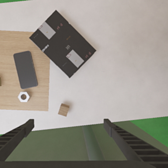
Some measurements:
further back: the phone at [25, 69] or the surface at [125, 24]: surface at [125, 24]
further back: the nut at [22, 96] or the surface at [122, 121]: surface at [122, 121]
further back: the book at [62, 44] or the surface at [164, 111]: surface at [164, 111]
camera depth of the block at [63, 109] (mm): 314
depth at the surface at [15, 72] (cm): 31.4
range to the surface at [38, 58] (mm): 325
